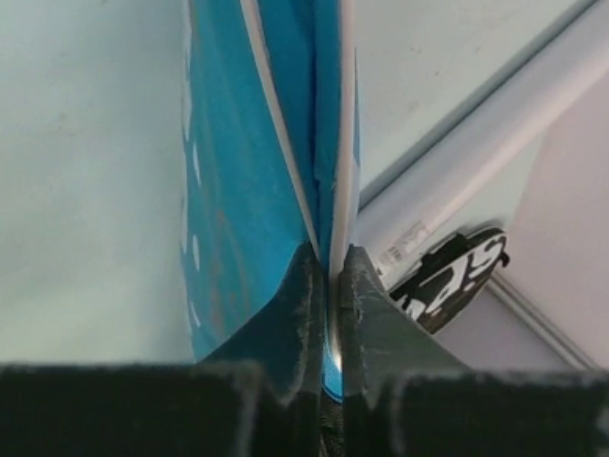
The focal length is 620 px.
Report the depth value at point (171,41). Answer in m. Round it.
That's 0.34 metres.
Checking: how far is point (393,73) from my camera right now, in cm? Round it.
49 centimetres.
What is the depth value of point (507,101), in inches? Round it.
Approximately 24 inches.
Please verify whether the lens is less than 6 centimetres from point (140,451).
Yes
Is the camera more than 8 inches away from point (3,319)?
Yes
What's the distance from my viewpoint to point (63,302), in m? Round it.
About 0.44 metres.
